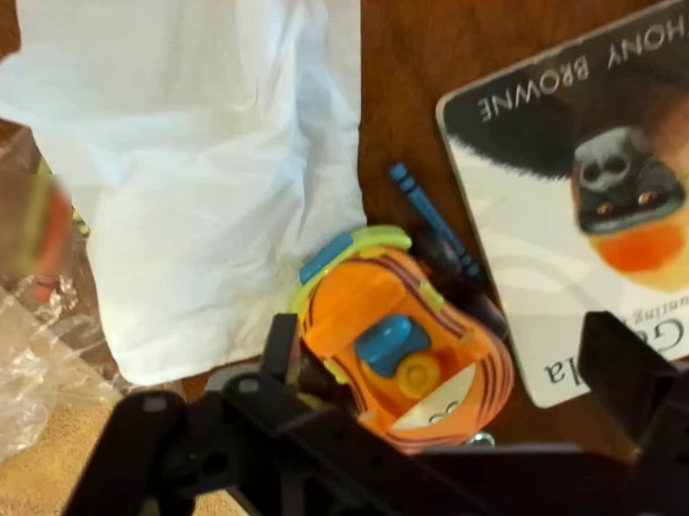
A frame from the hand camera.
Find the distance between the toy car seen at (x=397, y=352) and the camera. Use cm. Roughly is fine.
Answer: around 24 centimeters
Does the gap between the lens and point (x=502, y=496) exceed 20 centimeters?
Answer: no
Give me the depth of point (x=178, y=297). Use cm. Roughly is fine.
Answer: around 23 centimeters
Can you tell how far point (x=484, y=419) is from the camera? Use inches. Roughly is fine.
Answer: around 10 inches
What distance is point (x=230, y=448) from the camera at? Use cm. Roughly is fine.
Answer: around 11 centimeters
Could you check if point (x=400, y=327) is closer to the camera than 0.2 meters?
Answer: no
